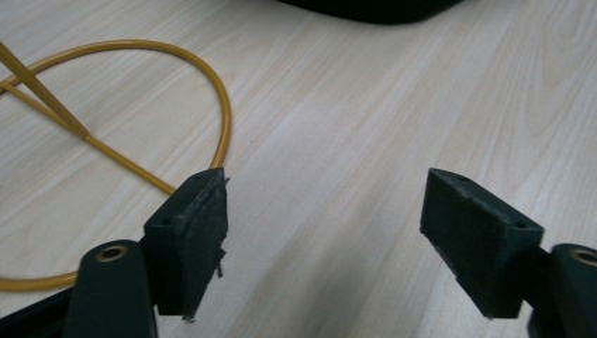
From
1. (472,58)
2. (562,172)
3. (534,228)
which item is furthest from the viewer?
(472,58)

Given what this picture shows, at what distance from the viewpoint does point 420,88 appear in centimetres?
18.5

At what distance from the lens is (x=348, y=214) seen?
0.146m

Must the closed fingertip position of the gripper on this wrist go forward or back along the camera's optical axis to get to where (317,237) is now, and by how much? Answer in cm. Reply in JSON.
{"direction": "forward", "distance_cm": 2.8}

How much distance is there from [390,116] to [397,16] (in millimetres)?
87

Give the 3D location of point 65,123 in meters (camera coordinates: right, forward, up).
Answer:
(-0.128, 0.166, 0.025)

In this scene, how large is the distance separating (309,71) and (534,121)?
13.3 centimetres

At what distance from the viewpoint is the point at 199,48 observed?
0.207 m

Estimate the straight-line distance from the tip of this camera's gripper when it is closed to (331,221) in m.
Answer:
0.036

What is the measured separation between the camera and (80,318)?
1.90 inches

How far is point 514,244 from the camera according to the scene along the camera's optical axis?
66 millimetres

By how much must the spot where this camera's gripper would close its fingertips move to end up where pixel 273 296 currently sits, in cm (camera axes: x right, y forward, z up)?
(-2.0, 1.6, -4.6)

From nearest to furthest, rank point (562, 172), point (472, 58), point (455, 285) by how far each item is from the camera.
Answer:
point (455, 285) < point (562, 172) < point (472, 58)

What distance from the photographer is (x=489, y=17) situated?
0.217m

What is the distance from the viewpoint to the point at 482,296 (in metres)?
0.072

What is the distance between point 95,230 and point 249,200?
7.5cm

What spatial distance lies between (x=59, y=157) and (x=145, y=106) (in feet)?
0.173

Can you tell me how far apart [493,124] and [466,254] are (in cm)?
12.2

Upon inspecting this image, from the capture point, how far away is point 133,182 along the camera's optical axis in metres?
0.158

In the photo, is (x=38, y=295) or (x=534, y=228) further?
(x=38, y=295)

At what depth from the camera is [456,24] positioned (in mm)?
214

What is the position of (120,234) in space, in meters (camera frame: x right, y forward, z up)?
(-0.085, 0.144, -0.031)

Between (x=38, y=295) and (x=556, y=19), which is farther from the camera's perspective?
(x=556, y=19)

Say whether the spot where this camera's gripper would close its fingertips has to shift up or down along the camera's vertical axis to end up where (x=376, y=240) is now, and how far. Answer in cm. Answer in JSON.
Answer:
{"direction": "down", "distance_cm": 2.5}

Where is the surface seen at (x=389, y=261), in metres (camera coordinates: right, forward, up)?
(0.040, 0.135, -0.041)

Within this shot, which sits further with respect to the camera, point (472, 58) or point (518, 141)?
point (472, 58)

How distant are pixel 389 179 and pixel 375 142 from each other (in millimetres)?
23
